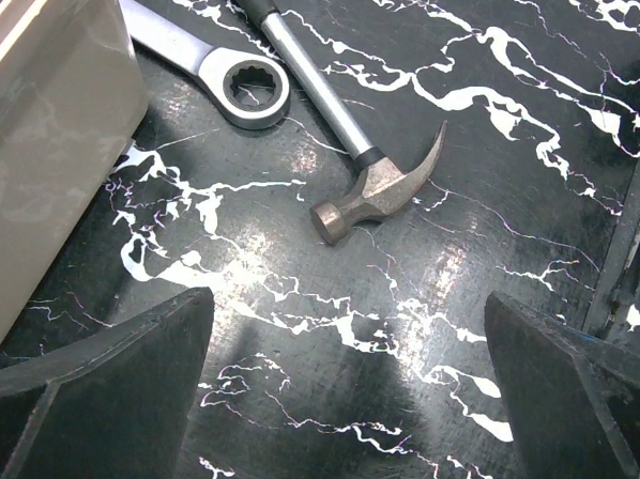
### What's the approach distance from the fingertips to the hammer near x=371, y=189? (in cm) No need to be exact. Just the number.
7

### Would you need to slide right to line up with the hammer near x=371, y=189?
Yes

